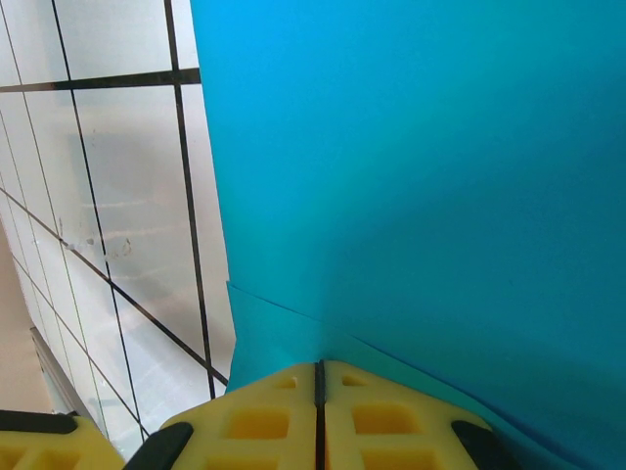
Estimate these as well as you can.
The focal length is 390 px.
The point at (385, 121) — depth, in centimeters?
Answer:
6.4 centimeters.
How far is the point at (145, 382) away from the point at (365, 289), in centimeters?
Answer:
18.3 centimeters.
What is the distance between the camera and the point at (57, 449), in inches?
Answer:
3.7 inches.
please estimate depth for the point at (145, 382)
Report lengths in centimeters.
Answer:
21.2 centimeters.
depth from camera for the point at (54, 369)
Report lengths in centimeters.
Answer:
48.7 centimeters.
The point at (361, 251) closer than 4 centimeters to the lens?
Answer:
No.
